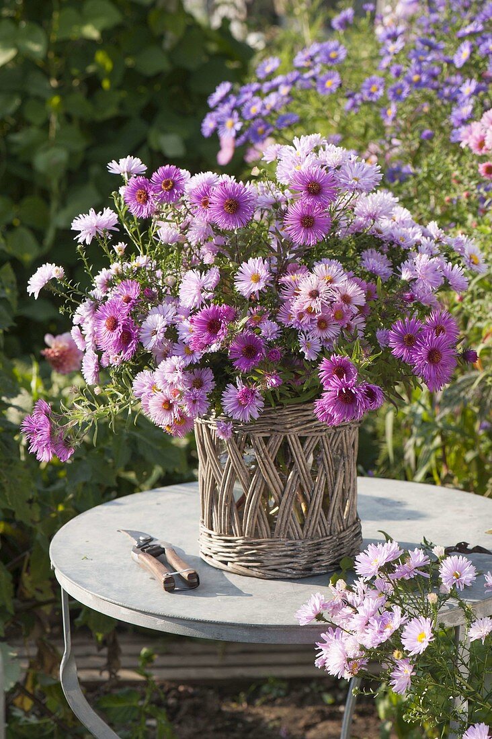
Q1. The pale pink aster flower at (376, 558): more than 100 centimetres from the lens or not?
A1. yep

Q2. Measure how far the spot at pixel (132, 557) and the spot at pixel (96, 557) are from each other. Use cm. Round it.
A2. 4 centimetres

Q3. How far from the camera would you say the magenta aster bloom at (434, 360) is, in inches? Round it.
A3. 56 inches

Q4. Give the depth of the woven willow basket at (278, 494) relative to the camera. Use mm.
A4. 1512 millimetres

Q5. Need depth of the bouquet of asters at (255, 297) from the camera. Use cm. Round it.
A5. 144 centimetres

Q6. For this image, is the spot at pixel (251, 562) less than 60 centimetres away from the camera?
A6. nope

